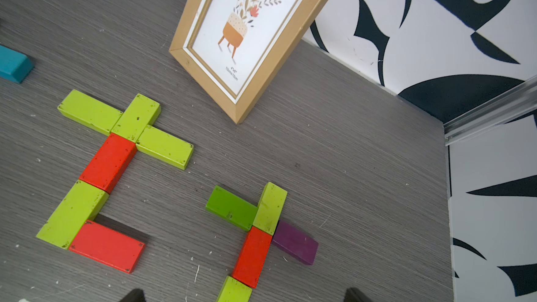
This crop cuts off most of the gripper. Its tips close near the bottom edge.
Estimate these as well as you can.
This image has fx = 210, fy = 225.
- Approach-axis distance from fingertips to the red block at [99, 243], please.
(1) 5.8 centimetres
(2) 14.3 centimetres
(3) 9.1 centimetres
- (3)
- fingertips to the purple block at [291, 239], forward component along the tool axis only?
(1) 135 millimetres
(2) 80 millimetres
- (1)
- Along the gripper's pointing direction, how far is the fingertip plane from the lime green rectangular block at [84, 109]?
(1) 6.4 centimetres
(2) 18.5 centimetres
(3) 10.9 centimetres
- (2)
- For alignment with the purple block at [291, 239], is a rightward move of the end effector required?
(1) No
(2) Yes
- (2)
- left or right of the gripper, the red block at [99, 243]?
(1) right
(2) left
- (2)
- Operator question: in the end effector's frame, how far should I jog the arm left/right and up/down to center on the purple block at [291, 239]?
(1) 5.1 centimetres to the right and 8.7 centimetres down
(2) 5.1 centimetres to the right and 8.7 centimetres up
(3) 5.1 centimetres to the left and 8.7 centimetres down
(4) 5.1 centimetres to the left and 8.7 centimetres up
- (1)
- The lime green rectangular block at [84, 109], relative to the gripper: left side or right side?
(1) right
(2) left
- (2)
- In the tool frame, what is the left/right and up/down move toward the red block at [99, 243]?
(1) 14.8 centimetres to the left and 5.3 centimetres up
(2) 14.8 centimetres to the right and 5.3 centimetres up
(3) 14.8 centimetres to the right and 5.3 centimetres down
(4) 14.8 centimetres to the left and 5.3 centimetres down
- (4)
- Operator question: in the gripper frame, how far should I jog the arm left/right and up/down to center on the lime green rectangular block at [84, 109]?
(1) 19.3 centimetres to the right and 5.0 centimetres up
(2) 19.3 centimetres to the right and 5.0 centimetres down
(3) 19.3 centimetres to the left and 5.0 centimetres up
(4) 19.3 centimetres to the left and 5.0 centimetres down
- (3)
